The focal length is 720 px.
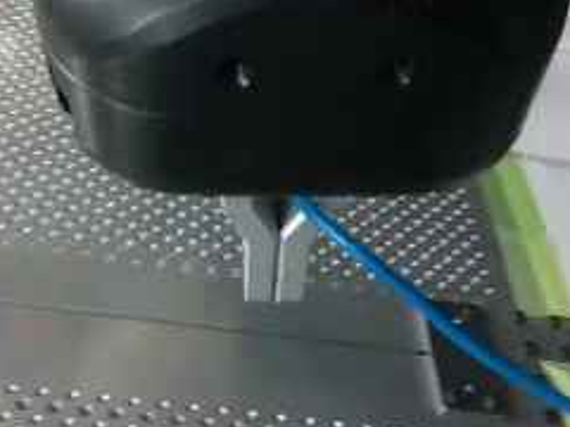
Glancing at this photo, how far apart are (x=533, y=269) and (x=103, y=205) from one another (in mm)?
372

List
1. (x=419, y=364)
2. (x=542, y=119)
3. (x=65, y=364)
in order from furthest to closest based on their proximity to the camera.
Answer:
(x=542, y=119) > (x=419, y=364) > (x=65, y=364)

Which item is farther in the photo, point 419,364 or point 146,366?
point 419,364

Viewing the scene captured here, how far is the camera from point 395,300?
0.585 metres

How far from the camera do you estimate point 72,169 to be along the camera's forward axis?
60.9cm

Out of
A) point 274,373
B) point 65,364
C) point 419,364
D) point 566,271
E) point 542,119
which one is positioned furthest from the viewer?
point 542,119

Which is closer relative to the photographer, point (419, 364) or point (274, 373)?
point (274, 373)

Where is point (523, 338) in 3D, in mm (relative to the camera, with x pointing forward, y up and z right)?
(586, -99, 187)

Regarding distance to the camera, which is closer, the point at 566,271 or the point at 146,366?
the point at 146,366

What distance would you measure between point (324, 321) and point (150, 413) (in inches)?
6.12

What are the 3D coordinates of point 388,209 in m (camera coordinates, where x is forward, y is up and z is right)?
(0.659, 0.003, 0.092)

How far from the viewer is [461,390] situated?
0.532 meters

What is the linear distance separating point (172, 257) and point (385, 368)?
0.184 m

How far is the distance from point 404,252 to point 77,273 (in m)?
0.275

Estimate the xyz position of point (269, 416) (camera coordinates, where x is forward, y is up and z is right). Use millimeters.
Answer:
(485, -138, -10)

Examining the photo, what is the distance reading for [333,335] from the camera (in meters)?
0.545

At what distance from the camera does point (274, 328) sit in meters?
0.538

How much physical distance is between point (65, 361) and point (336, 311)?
0.208 metres

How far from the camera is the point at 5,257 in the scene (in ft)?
1.732

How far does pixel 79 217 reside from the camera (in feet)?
1.877

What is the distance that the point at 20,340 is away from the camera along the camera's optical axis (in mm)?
482

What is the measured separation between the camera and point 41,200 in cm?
57.7
